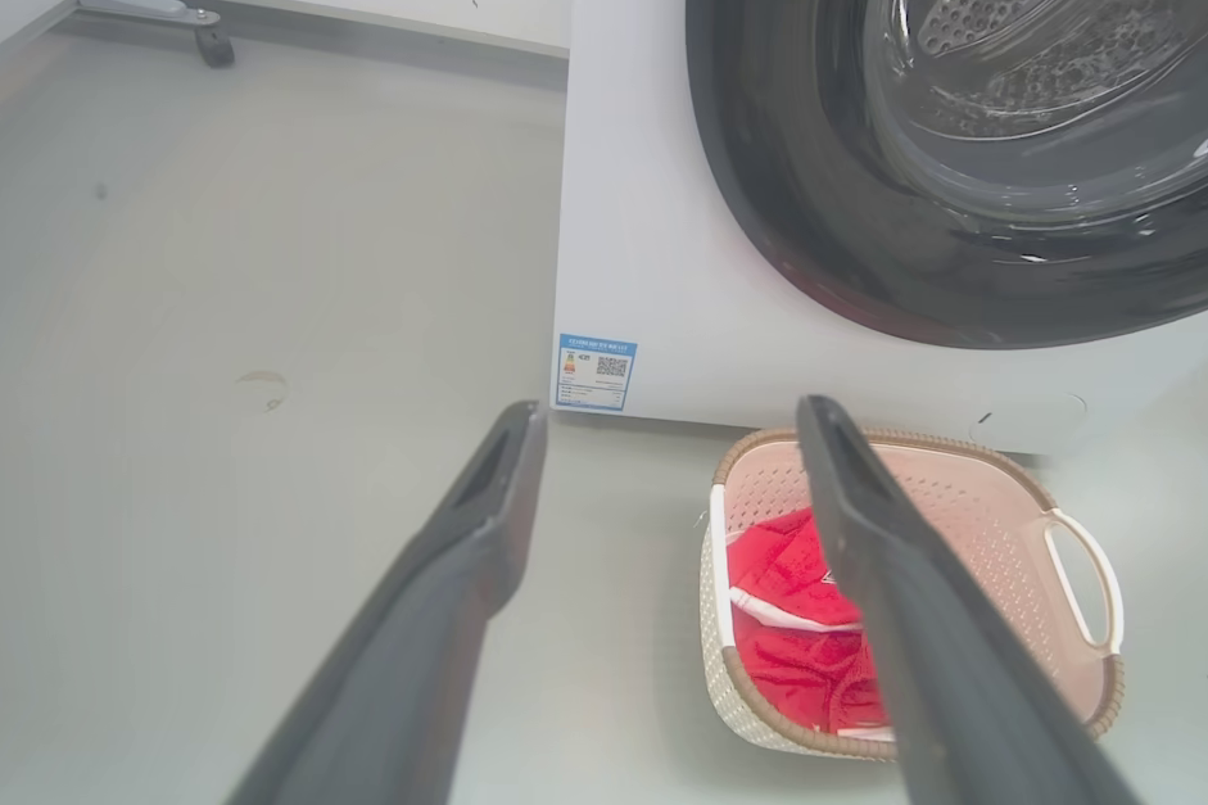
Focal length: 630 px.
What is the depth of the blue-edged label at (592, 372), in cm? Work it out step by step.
Real size ≈ 6.7 cm
Edge pixels: (558, 369), (629, 377)
Size in pixels = √((629 - 558)² + (377 - 369)²) = 71 px
Depth = focal length · real size / size in pixels = 630 · 6.7 / 71 = 59.5 cm
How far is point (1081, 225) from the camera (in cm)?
43.2
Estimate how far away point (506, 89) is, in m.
1.022
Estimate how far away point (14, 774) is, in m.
0.399
